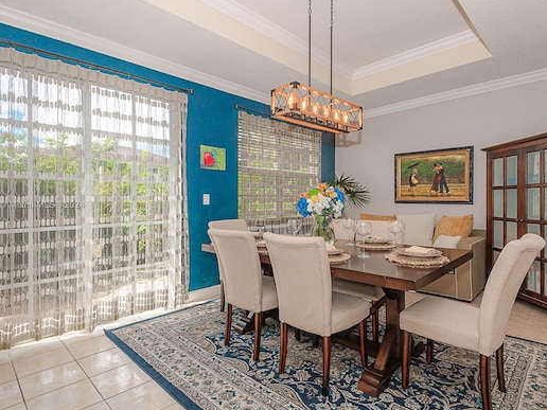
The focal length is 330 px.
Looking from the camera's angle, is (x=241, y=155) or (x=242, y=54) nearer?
(x=242, y=54)

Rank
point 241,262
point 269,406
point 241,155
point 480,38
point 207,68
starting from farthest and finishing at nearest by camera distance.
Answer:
point 241,155 > point 207,68 > point 480,38 > point 241,262 > point 269,406

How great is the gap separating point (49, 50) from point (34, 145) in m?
0.85

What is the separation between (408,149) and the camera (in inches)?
189

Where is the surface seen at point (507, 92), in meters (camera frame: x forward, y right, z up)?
(3.86, 2.87, 1.38)

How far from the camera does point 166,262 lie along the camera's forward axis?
357cm

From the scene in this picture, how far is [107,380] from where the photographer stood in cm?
218

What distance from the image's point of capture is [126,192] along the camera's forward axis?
10.6ft

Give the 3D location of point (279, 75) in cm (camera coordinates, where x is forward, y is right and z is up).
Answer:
(382, 7, 152)

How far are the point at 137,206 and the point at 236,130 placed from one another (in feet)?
5.39

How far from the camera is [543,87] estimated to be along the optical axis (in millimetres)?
3593

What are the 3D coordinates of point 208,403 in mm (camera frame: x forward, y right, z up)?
(1906, -375, -1151)

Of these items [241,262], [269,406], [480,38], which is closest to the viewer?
[269,406]

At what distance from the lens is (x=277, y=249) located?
202 cm

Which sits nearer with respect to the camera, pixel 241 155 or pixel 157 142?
pixel 157 142

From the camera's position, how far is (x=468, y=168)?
13.8 feet

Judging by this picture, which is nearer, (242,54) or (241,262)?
(241,262)

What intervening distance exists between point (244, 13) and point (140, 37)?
0.98 metres

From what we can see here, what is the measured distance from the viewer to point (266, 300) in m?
2.45

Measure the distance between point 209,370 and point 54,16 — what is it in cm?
300

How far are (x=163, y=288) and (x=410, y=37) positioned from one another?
12.5 feet

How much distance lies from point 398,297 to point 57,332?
2800 millimetres

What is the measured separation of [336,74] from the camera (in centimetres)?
423
